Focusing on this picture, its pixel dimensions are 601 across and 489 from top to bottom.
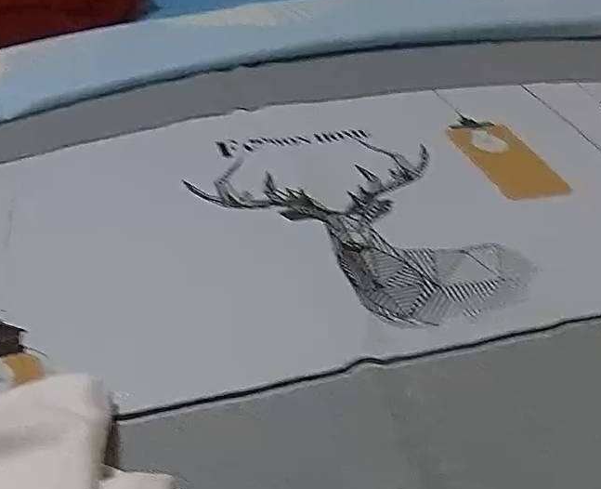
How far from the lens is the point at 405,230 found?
458 mm

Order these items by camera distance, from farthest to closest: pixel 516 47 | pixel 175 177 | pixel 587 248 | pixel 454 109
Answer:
pixel 516 47
pixel 454 109
pixel 175 177
pixel 587 248

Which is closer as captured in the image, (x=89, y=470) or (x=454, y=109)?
(x=89, y=470)

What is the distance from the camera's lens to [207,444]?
0.315 m

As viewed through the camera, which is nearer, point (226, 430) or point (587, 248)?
point (226, 430)

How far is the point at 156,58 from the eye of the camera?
0.701 m

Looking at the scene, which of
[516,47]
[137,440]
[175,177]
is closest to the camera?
[137,440]

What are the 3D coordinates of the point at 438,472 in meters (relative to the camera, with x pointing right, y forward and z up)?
(0.065, 0.301, -0.101)

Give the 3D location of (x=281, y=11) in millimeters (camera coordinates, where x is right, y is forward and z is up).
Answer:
(-15, 778, 271)

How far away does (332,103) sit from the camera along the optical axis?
0.624 metres

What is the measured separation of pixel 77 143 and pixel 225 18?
0.274 meters

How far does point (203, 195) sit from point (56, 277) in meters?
0.125

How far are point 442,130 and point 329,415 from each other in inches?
12.82

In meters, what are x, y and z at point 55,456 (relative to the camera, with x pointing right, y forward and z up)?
(-0.103, 0.270, -0.088)

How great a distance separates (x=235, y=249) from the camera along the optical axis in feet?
1.456

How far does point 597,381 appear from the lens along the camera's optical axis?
1.136 ft

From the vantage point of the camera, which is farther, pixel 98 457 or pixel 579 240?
pixel 579 240

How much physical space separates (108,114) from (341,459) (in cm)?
43.5

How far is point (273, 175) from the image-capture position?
1.707 ft

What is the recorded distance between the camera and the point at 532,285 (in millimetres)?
411

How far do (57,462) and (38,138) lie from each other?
0.413 meters

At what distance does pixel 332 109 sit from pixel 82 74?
264 mm

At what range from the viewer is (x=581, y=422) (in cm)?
32.4
